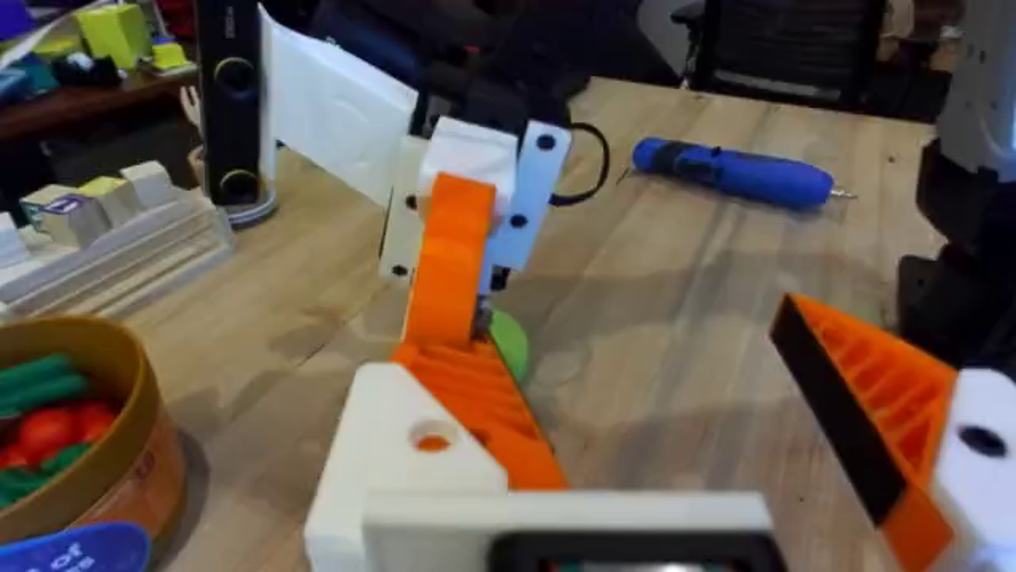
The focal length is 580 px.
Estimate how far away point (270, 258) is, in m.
0.534
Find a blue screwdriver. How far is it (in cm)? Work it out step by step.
Position in the image: (788, 183)
Opposite edges: (635, 148), (852, 198)
Apparent size = sqrt((852 - 635)^2 + (198 - 148)^2) = 223 px
True size ≈ 23.3 cm
Depth = focal length * true size / apparent size = 580 * 23.3 / 223 = 60.6 cm
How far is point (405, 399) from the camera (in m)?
0.117
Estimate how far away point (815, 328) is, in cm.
14.8
